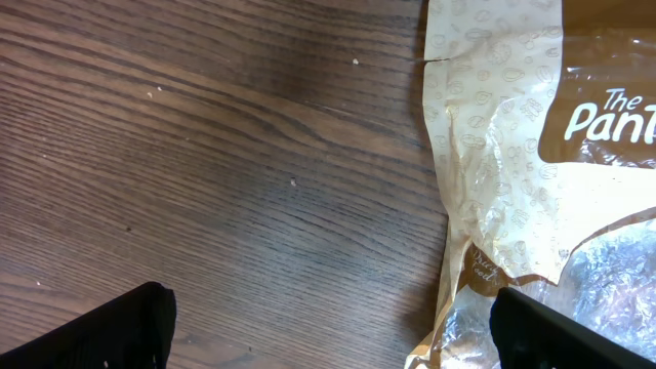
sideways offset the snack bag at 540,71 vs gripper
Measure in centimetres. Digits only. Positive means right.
7.2
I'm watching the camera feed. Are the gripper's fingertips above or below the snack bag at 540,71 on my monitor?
below
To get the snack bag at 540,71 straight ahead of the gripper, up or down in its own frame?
up
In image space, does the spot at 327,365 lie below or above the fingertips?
below
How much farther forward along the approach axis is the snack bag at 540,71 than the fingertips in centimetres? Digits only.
4.6
